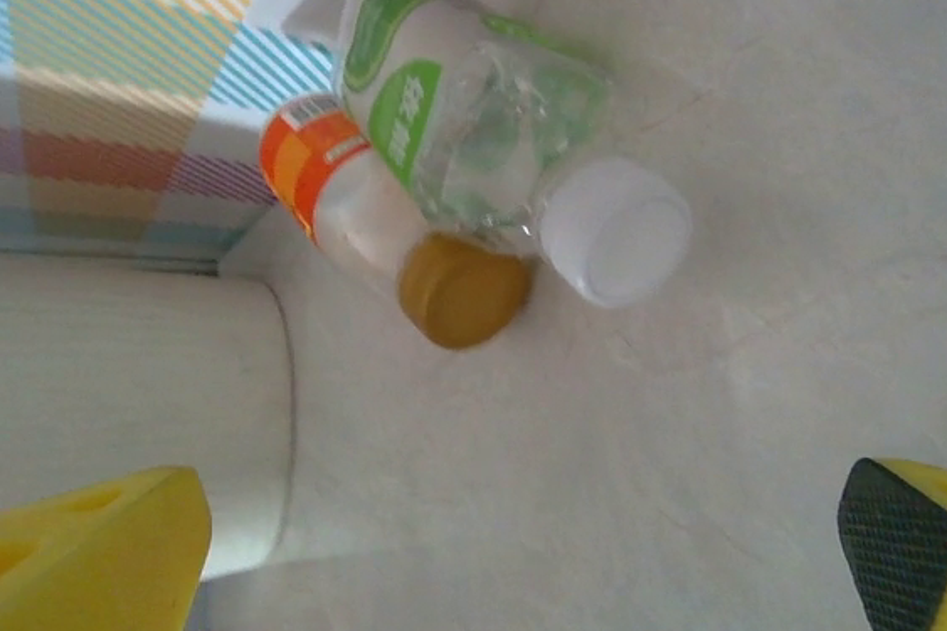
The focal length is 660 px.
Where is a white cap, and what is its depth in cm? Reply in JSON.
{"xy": [614, 231], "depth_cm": 14.2}
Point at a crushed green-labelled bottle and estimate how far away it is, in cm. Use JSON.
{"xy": [470, 111], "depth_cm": 17.7}
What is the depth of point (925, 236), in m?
0.125
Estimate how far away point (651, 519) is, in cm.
17.8
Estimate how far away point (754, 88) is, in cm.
16.0
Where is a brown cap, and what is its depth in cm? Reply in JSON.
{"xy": [463, 288], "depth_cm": 20.9}
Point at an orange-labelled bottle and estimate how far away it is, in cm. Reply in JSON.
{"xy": [330, 187], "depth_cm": 24.6}
